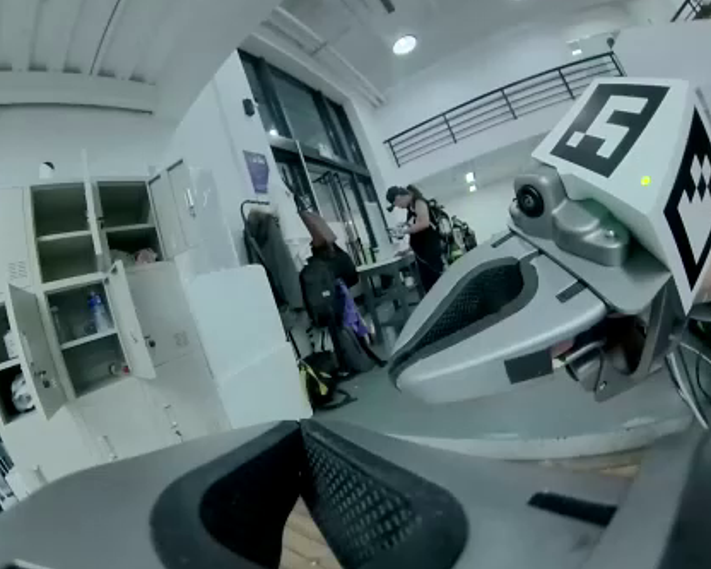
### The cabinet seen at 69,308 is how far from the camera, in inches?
29.1 in

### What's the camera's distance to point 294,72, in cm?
403.6 cm

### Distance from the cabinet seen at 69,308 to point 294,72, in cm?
528.0 cm

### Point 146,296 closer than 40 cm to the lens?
no

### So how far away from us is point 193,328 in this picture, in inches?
42.2 in

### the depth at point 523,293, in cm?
12.4 cm

